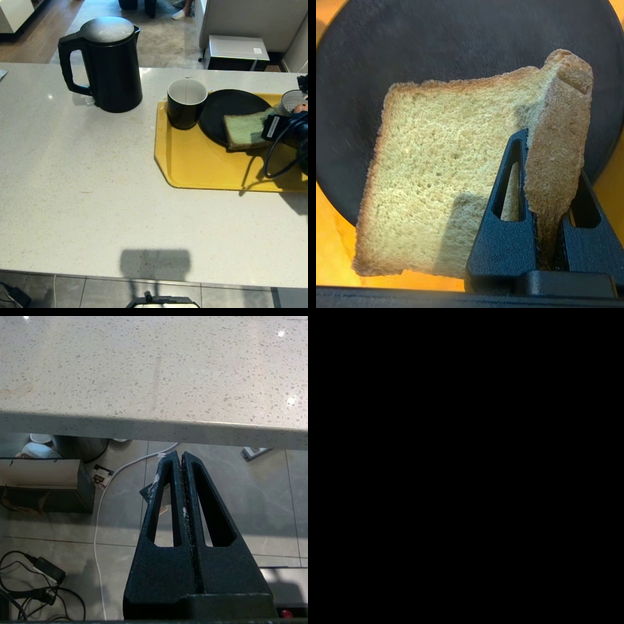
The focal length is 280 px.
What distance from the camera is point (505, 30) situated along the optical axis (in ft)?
0.55

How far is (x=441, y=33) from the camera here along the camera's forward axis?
7.06 inches

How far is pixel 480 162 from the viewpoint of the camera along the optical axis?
12.9cm

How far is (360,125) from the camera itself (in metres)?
0.18

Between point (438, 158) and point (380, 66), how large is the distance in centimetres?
8.6

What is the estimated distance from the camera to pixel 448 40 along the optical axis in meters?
0.18

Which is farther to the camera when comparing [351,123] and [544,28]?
[351,123]

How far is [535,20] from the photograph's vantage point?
16.0 cm

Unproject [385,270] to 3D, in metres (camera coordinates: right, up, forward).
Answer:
(-0.039, -0.055, 0.137)

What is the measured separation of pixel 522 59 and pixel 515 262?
12.5 cm

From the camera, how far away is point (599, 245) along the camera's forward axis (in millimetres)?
72

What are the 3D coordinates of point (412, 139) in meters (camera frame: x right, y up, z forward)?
(-0.029, 0.007, 0.147)

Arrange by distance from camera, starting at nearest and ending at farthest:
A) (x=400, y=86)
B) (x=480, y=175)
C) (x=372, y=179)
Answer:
(x=480, y=175)
(x=372, y=179)
(x=400, y=86)

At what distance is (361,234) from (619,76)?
0.15 meters

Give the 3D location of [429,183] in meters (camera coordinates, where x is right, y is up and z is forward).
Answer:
(-0.019, -0.014, 0.136)

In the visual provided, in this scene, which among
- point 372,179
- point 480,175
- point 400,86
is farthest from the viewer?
point 400,86

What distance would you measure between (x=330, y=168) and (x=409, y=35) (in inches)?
3.75

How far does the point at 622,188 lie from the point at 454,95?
0.10 metres

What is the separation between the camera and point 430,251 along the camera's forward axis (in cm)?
12.8

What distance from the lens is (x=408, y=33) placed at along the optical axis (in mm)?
186

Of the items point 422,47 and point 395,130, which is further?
point 422,47

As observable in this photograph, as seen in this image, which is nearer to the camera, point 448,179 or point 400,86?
point 448,179

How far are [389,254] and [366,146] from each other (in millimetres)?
71
